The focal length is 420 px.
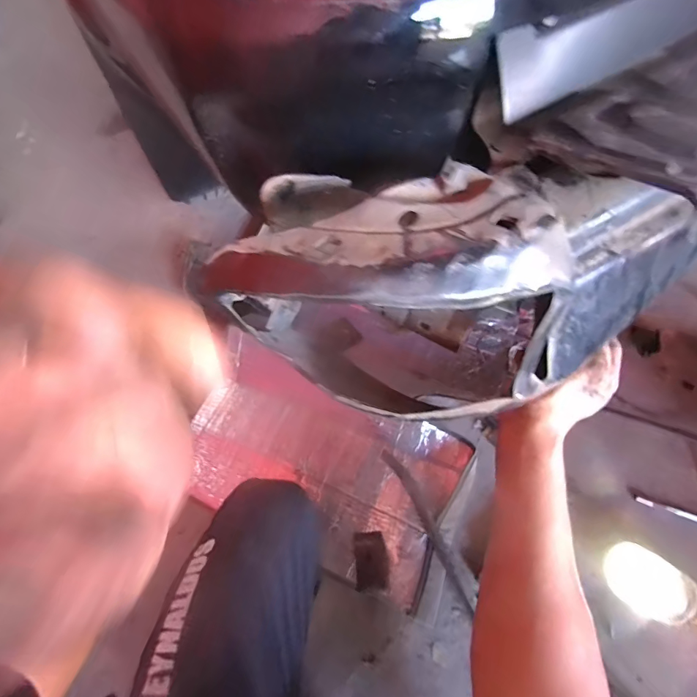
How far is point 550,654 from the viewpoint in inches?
12.19

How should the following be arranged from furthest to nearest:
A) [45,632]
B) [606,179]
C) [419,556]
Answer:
[419,556] → [606,179] → [45,632]

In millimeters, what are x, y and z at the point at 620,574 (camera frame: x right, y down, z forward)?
(457, 377, 738)

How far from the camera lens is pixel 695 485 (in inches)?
32.00

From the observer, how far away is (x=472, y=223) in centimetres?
20.8

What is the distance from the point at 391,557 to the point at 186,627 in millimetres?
384

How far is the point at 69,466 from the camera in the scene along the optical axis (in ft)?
0.469

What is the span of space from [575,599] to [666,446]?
27.58 inches

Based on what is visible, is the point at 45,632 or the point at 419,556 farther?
the point at 419,556

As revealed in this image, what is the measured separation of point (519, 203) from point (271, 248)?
13.2 centimetres

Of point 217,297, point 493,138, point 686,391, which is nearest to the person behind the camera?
point 217,297

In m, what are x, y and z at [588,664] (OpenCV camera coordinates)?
(0.165, 0.217, 0.307)

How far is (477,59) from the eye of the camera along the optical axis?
0.231m

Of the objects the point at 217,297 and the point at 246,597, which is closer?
the point at 217,297

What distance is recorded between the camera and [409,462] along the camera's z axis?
84.1cm

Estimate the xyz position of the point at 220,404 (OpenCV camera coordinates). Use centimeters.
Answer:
(-28.1, 11.9, 92.2)

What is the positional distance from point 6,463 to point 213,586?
472 mm

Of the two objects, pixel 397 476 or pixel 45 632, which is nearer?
pixel 45 632

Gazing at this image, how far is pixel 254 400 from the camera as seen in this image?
0.918 metres

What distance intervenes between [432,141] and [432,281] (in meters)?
0.136

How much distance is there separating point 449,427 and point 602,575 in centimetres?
34.3

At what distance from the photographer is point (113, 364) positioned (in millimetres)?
151

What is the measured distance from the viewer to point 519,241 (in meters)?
0.201
